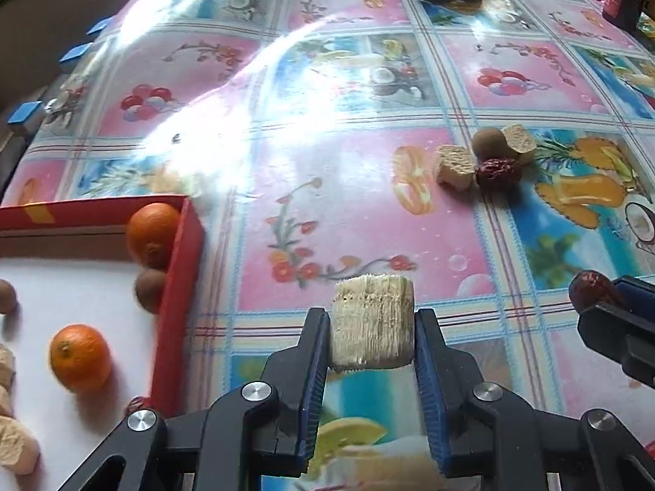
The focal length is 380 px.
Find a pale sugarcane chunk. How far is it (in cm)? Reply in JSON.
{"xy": [372, 306], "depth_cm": 11.0}
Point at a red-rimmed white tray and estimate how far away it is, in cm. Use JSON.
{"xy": [69, 241], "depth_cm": 19.1}
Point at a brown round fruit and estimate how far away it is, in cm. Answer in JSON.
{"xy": [151, 280], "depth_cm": 15.5}
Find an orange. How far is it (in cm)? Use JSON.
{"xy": [79, 350], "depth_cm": 12.7}
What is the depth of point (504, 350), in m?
0.162
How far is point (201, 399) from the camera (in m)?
0.150
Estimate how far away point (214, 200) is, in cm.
21.7
